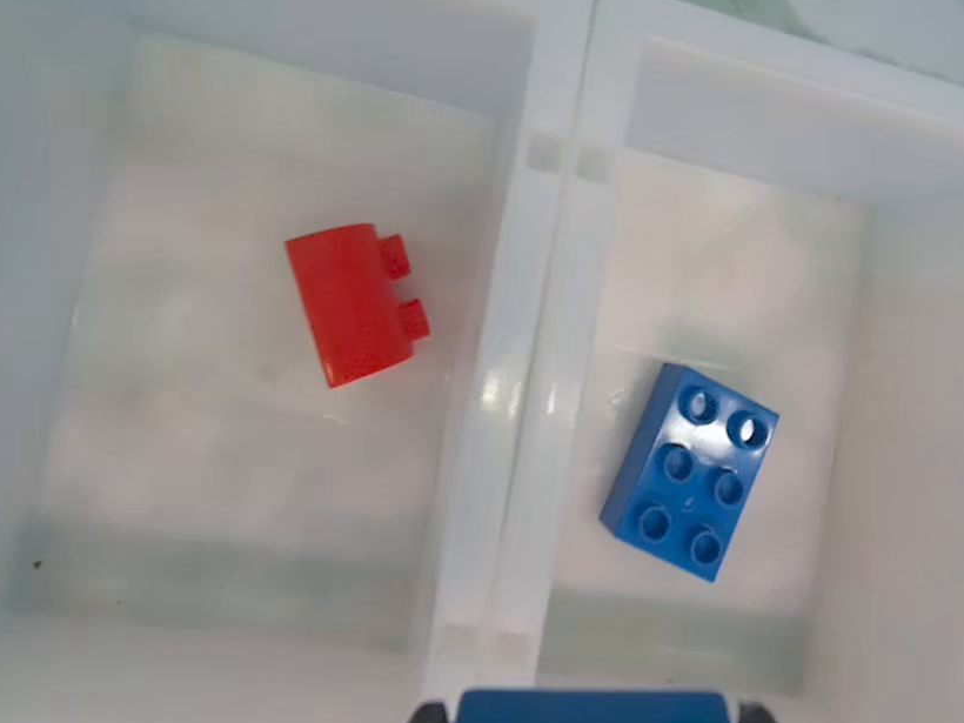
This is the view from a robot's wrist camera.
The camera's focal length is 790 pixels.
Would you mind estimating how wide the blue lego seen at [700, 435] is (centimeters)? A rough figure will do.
3 cm, roughly.

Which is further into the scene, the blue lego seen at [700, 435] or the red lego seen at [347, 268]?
The blue lego is further.

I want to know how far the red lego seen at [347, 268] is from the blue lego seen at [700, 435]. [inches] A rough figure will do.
It's about 4 in.

